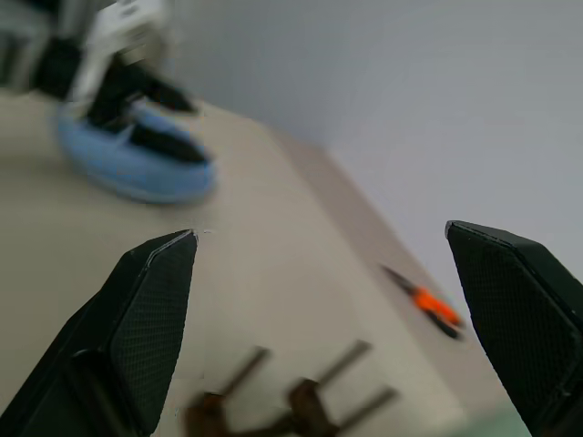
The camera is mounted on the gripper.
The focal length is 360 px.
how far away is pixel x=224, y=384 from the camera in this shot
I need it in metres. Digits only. 0.271
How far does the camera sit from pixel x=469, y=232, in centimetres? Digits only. 9.0
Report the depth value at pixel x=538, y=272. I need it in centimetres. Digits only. 6.8
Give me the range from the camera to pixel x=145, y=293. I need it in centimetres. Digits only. 6.9
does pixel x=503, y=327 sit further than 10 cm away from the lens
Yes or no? no
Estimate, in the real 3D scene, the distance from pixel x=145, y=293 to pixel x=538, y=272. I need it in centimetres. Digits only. 7.5
